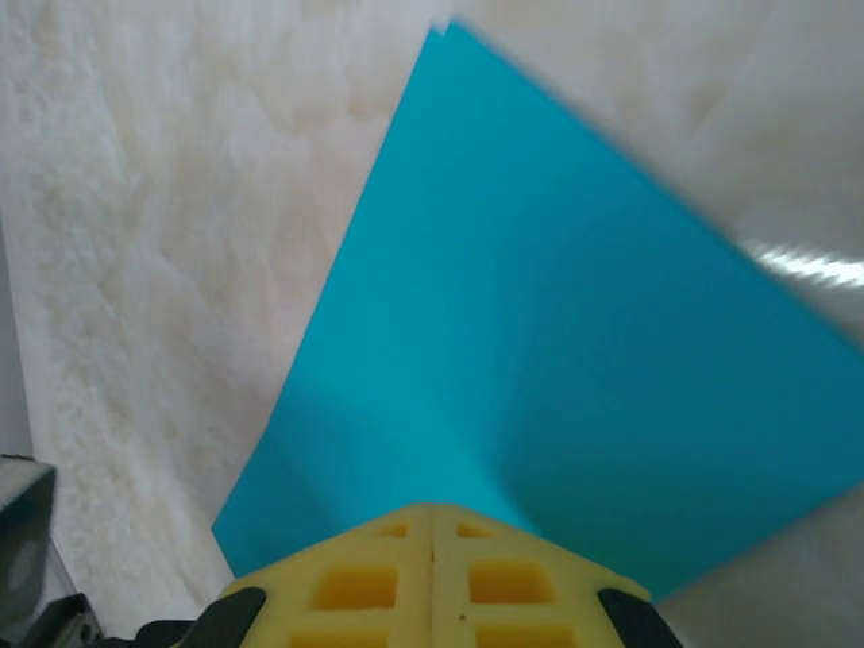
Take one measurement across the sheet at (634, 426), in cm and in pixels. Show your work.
Physical span: about 10.6 cm
Edges: (323, 290), (815, 505)
Apparent span = sqrt((815 - 323)^2 + (505 - 290)^2) = 537 px
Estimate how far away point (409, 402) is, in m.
0.119
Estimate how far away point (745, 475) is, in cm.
7.3
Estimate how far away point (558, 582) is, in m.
0.065
